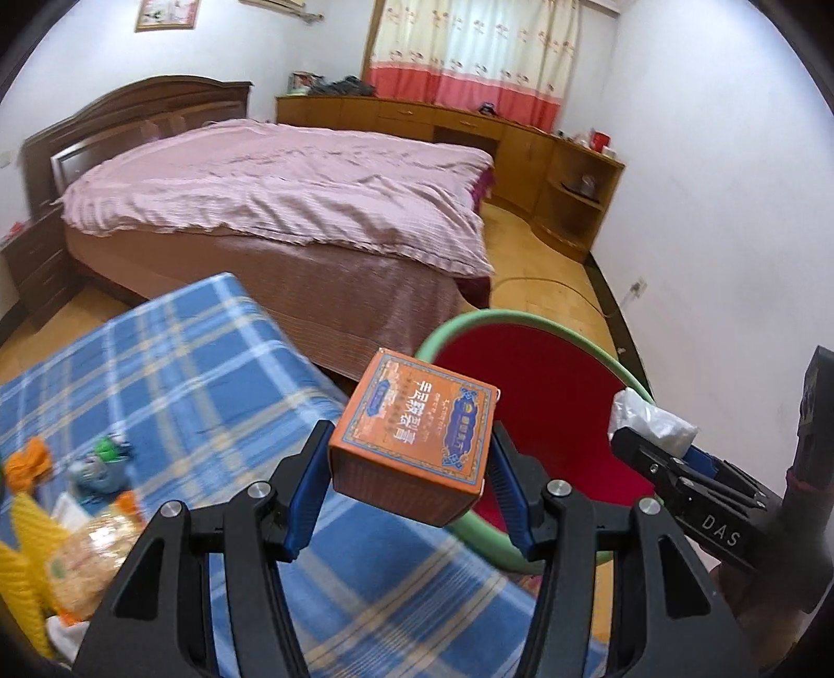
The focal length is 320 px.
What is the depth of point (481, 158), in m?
1.572
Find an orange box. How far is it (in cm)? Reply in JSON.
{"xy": [409, 443], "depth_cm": 9.2}
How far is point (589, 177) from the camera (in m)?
1.808
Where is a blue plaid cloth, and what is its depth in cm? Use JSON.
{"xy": [212, 396], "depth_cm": 21.6}
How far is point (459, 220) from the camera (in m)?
0.647
